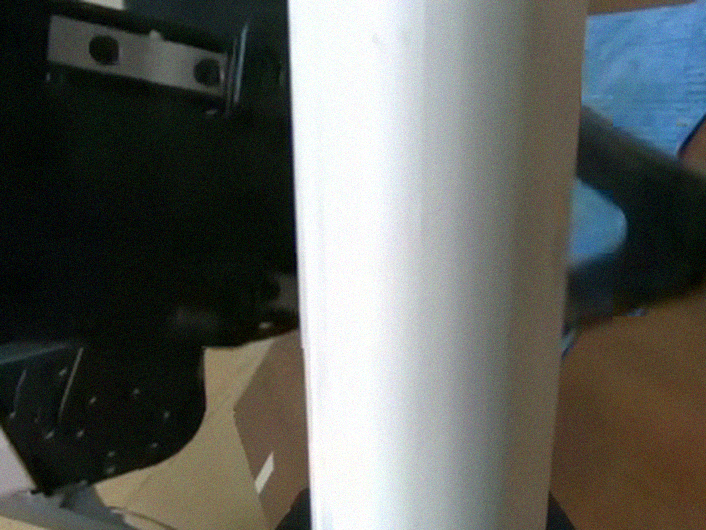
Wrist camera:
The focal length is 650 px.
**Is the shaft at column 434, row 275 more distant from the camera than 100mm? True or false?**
False.

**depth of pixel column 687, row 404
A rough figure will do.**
342mm.

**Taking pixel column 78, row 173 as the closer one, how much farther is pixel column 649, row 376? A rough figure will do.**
242mm.

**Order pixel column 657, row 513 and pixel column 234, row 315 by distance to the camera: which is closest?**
Pixel column 234, row 315.

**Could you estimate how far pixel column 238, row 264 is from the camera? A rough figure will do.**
142mm.

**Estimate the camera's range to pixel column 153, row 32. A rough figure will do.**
142mm.

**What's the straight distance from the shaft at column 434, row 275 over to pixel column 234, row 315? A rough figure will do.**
96mm.

